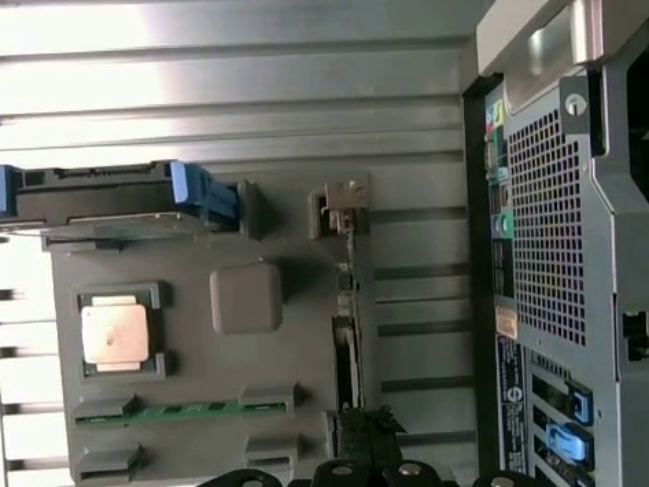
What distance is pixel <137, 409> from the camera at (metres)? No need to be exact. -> I'd estimate 0.36 m.
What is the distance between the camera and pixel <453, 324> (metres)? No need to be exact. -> About 0.38 m.
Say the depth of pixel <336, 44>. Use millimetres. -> That's 381 mm.
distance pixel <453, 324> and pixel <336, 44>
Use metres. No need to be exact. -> Around 0.21 m, point to point.
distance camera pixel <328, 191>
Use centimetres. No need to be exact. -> I'd estimate 25 cm.
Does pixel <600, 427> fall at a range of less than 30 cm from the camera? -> Yep
